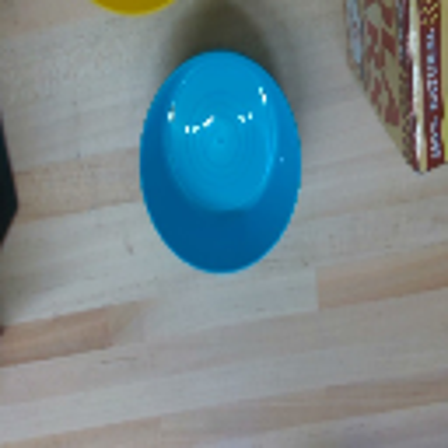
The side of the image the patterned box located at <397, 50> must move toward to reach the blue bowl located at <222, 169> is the left.
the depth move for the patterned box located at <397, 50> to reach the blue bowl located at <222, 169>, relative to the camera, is farther
